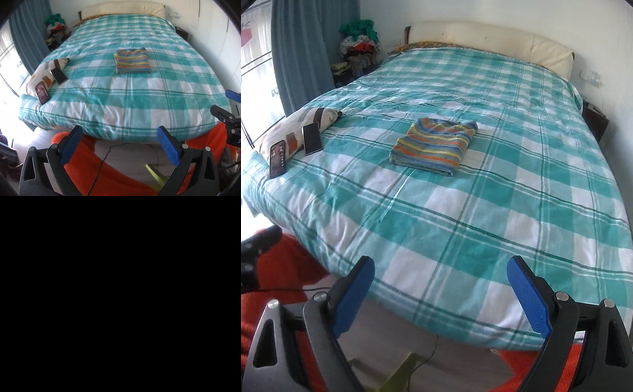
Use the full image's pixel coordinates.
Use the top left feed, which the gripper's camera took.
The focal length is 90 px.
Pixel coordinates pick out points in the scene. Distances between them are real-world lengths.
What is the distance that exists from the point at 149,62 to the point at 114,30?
91.4 centimetres

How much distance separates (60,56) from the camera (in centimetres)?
71.9

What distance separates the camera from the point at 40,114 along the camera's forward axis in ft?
1.183

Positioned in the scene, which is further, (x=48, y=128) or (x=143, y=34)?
(x=143, y=34)

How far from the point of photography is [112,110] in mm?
341

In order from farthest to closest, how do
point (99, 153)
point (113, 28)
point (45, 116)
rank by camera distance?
point (113, 28) > point (99, 153) > point (45, 116)

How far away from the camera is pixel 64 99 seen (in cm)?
39.6

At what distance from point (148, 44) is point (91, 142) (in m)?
0.761

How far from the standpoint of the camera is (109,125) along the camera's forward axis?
1.026 feet

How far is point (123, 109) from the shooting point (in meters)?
0.341

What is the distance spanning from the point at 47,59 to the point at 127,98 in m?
1.052

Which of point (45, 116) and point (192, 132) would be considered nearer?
point (192, 132)

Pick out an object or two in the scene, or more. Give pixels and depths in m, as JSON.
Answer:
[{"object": "bed", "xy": [128, 93], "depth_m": 0.383}]

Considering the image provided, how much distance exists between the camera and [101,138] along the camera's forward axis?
13.48 inches

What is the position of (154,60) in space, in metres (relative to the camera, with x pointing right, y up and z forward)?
(0.214, 0.238, 0.496)

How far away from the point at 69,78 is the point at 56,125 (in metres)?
0.293

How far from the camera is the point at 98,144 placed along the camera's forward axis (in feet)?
2.273

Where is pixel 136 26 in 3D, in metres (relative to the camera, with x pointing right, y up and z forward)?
(0.250, 1.062, 1.016)
